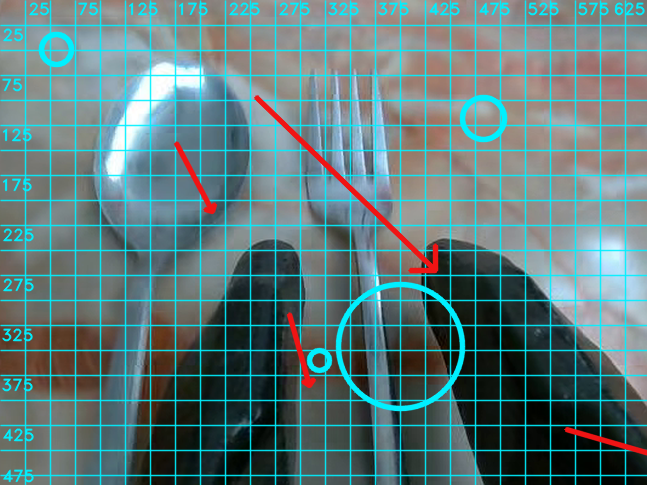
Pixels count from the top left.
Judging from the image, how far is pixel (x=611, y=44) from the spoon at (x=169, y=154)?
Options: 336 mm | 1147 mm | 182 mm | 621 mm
182 mm
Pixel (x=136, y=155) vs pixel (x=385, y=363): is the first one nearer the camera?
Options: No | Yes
No
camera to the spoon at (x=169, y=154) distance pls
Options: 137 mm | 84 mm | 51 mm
137 mm
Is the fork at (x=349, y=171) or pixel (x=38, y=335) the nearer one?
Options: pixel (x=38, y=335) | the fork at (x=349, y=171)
pixel (x=38, y=335)
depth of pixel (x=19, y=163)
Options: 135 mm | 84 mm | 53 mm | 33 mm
135 mm
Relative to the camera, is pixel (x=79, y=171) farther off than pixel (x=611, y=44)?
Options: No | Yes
No
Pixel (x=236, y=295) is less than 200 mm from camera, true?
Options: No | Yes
Yes
